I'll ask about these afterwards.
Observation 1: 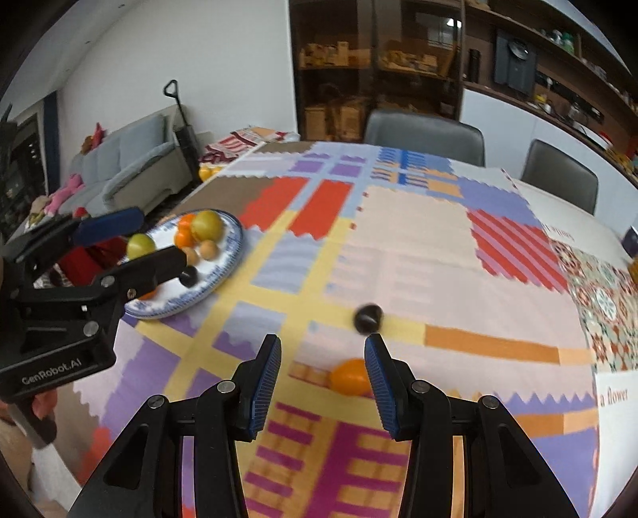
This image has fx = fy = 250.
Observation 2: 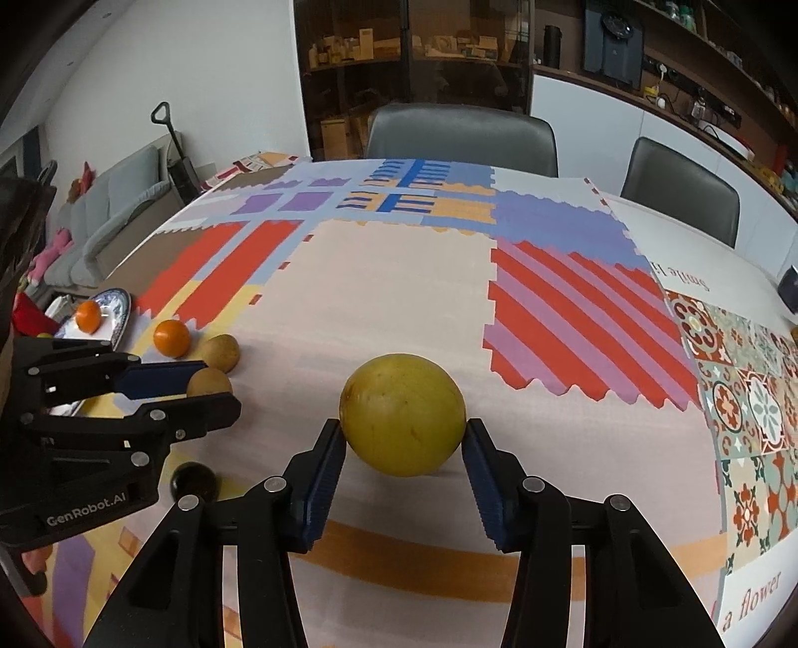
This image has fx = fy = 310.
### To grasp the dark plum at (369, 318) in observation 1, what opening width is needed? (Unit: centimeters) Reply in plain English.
Roughly 2.7cm.

